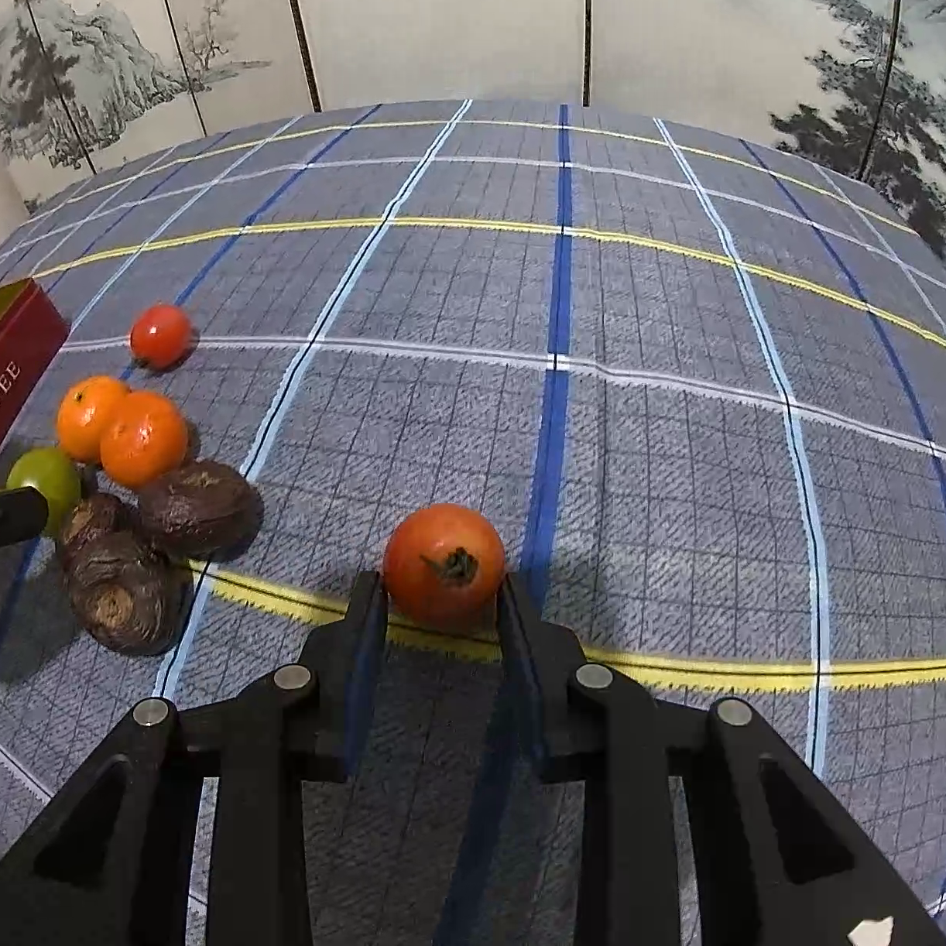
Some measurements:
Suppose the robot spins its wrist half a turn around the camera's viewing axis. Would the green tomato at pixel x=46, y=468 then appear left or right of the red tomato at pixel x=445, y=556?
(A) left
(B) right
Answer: B
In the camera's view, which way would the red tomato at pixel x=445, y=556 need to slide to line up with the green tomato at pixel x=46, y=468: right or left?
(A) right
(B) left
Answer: B
